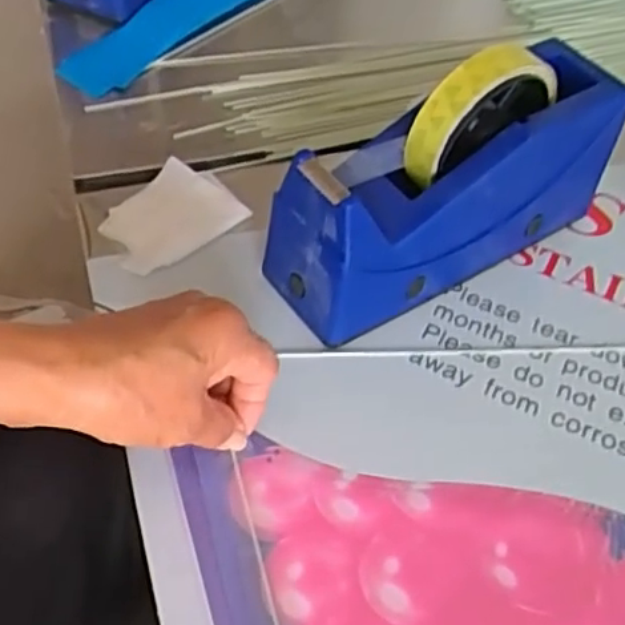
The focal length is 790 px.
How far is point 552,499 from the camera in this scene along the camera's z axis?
0.391m

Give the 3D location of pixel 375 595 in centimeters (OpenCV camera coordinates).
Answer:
(2.9, 12.8, 35.5)

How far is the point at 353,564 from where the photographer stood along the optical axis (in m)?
0.363

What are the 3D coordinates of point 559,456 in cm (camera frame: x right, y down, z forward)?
(12.5, 7.4, 40.6)

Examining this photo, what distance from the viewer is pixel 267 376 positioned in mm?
366

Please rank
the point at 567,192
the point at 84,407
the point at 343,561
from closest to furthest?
the point at 84,407 < the point at 343,561 < the point at 567,192

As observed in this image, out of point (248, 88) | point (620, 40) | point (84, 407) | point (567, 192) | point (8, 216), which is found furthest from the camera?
point (8, 216)

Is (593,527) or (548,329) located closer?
(593,527)

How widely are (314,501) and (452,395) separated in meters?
0.100

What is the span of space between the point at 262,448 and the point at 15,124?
93.4cm

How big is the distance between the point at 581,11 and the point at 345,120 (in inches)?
9.48

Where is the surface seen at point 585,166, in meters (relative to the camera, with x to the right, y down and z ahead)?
(0.158, -0.084, 0.468)

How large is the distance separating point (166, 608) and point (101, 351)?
0.122 m

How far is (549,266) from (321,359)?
0.518 ft

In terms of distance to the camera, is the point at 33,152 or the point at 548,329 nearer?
the point at 548,329

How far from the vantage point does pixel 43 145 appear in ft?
3.635

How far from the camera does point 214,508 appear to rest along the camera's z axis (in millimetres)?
370

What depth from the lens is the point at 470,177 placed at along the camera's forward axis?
0.405m

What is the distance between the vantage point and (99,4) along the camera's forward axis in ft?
1.901

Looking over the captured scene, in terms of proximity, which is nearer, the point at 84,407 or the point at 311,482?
the point at 84,407

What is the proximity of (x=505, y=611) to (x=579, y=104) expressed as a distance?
0.849 feet

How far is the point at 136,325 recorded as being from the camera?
12.70 inches

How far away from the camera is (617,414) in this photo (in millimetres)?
426
